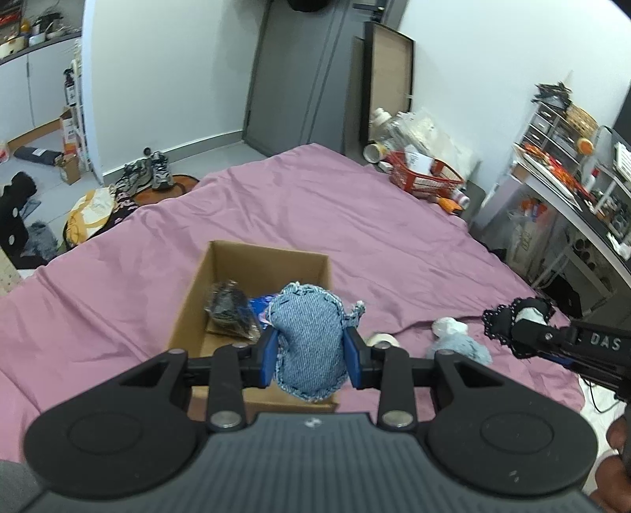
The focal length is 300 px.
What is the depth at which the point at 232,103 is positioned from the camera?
1444 mm

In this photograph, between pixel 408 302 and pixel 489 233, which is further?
pixel 489 233

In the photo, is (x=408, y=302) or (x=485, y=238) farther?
(x=485, y=238)

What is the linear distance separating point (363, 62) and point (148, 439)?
927 mm

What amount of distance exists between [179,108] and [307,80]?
0.64 m

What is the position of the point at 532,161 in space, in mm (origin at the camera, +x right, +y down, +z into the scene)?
(548, -251, 542)

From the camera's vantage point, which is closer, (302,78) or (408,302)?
(408,302)

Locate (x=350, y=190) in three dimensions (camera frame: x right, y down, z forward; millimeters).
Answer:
(87, -161, 636)

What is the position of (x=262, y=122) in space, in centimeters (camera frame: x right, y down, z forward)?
(-28.6, -81.2, 154.0)

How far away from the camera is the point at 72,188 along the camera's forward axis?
1.06 metres

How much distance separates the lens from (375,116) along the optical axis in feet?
2.60

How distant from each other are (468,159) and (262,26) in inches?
49.32

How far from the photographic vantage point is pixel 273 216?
1.736 ft

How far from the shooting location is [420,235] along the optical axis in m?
0.58

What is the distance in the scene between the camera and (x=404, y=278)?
1.580 ft

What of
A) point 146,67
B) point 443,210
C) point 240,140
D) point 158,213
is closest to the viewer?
point 158,213

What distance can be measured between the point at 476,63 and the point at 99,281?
1.23m

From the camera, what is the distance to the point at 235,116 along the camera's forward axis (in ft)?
5.00

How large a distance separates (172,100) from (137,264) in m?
1.16

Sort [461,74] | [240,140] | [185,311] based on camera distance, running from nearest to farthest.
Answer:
1. [185,311]
2. [461,74]
3. [240,140]

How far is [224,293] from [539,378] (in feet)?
1.79

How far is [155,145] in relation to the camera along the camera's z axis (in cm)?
123.3

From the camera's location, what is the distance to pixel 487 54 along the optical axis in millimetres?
695
